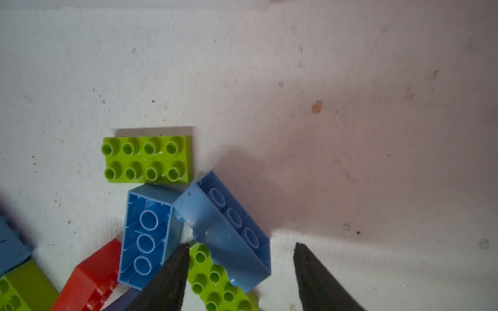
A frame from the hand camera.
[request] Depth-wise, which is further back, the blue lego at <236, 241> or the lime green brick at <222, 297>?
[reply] lime green brick
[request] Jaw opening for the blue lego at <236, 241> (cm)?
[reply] 3.5
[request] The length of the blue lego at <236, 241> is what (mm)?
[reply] 64
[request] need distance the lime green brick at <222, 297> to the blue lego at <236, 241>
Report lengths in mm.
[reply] 60
